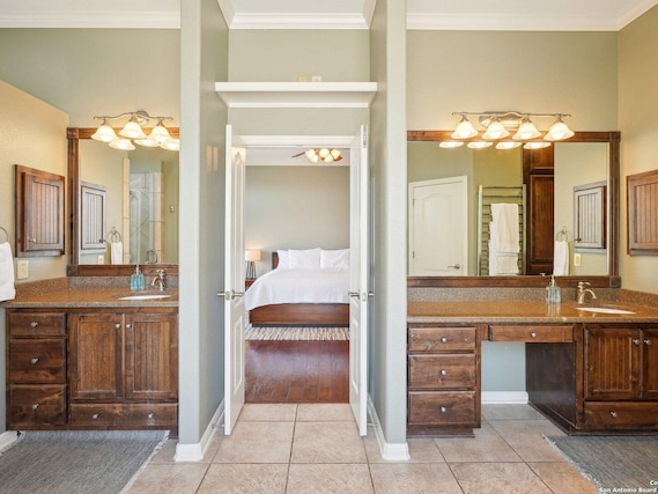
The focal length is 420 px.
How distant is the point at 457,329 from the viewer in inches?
107

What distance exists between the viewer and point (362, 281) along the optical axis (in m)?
2.81

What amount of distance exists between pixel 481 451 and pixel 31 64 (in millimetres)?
4405

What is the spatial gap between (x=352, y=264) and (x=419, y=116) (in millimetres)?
1306

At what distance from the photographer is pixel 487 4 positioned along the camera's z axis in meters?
3.16

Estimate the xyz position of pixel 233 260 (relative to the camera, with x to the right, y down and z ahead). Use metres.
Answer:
(-0.67, 0.10, 2.93)

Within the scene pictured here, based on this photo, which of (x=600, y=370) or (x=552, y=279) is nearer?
(x=600, y=370)

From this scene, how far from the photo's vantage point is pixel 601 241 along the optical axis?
3.35m

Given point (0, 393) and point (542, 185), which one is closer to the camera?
point (0, 393)

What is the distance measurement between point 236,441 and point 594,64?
394cm

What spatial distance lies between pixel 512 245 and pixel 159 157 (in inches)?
115

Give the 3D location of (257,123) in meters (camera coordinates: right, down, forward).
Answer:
(-0.56, -0.97, 3.30)

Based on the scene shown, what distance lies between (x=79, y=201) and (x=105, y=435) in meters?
1.77

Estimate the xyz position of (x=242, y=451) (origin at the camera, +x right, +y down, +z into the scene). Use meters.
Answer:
(-0.55, 1.30, 2.67)

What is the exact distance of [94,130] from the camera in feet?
11.0

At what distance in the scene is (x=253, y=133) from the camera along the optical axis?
3298mm

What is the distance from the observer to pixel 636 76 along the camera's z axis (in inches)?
126

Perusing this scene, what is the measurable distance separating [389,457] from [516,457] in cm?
80

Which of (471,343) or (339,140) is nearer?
(471,343)

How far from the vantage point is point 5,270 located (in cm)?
260

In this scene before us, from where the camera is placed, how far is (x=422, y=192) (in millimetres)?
3315
